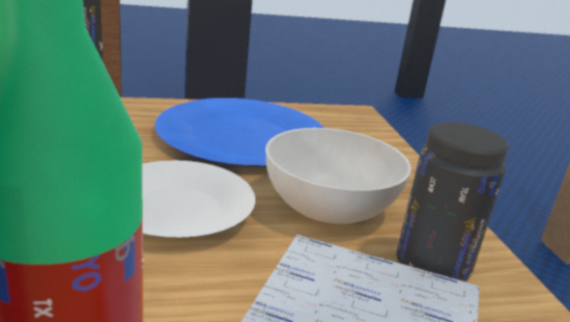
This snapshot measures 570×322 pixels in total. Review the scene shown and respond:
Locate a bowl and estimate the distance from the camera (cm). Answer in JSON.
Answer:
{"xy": [335, 169], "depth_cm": 64.2}

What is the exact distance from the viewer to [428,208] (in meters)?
0.467

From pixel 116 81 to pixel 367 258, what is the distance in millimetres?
1762

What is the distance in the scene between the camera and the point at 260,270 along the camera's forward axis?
0.485 meters

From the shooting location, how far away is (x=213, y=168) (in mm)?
611

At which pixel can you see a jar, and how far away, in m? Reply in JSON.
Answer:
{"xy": [452, 199], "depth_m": 0.452}

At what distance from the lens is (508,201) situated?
2.076m

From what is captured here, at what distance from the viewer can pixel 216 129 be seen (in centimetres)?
75.3

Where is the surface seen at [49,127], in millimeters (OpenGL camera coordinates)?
(-88, 13, -209)

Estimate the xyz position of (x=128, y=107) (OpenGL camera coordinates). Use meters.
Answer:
(-0.225, 0.077, -0.803)

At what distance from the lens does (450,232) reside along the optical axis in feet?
1.522

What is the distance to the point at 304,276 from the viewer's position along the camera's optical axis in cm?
45.3

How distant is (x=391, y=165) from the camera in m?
0.608

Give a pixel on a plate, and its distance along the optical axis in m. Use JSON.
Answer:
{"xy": [192, 199], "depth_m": 0.576}
